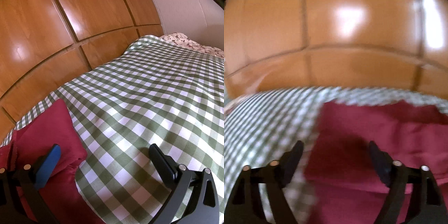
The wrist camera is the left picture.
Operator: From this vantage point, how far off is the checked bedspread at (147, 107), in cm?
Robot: 16.5 cm.
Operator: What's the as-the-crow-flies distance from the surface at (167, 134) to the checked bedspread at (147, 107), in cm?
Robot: roughly 6.0 cm
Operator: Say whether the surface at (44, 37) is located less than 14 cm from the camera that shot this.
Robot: no
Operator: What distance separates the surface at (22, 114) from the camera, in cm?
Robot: That's 31.0 cm.
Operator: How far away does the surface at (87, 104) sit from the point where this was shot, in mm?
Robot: About 207 mm.
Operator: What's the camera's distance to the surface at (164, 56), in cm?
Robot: Estimated at 31.7 cm.
